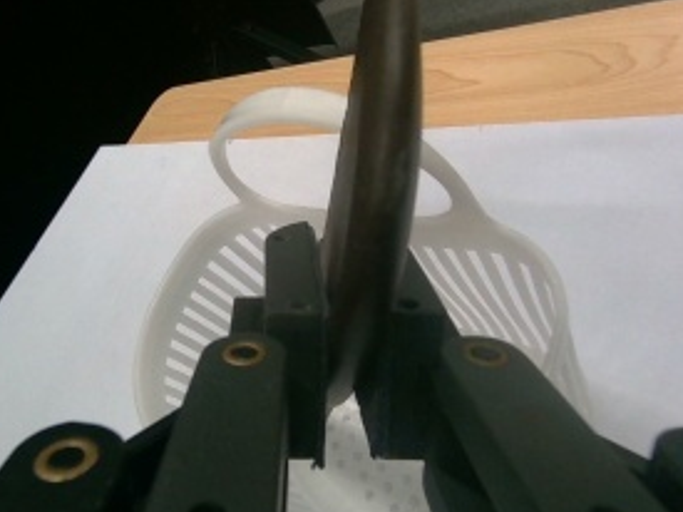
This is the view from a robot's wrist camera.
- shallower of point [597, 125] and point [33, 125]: point [597, 125]
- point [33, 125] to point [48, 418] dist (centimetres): 91.0
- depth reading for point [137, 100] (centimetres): 123.2
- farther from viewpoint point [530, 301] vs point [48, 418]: point [48, 418]
